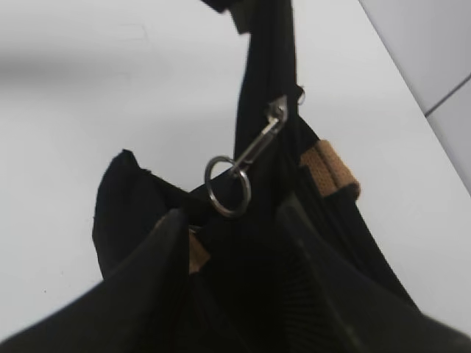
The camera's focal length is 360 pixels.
How much do the fingers need to go left or right to get in line with the black bag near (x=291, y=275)? (Unit: centimetres)
1.5 cm right
depth of the black bag
(Unit: centimetres)
9.8 cm
